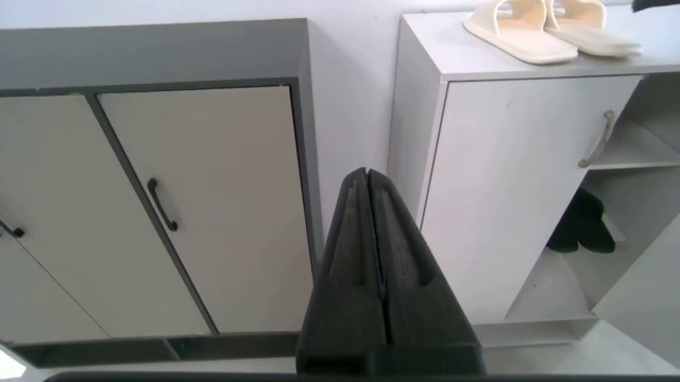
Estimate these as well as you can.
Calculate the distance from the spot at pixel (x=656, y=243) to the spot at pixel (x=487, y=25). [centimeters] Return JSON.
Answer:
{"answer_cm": 53.3}
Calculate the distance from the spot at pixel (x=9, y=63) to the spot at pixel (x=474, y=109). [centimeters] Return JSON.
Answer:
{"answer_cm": 63.8}
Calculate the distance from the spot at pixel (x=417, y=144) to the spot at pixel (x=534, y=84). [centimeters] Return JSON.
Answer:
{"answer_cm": 18.1}
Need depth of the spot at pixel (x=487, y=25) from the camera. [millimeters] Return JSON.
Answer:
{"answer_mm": 501}
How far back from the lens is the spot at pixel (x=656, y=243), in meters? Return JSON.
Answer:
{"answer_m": 0.648}
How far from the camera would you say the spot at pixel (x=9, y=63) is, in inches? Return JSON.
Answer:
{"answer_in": 18.6}
